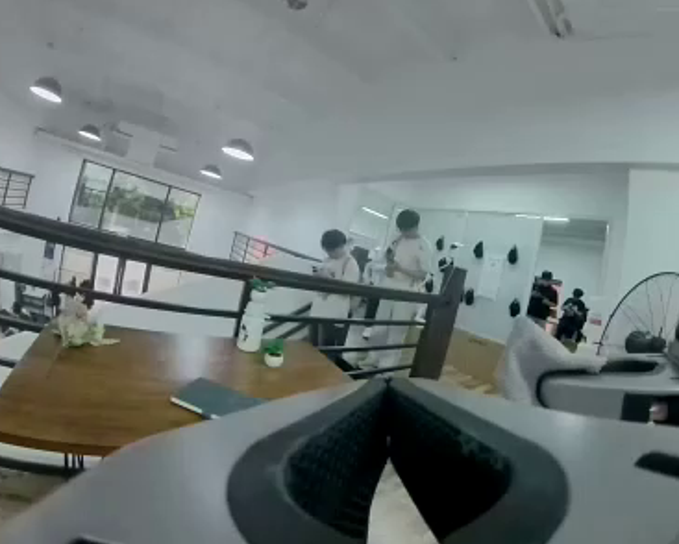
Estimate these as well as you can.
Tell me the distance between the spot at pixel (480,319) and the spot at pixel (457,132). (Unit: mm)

2782 millimetres

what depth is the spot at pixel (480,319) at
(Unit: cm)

386.9 centimetres

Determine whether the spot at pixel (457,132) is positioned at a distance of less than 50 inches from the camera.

no

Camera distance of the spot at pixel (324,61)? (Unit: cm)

312.8 centimetres

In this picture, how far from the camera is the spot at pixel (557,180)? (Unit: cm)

297.9 centimetres

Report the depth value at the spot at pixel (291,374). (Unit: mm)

941 millimetres

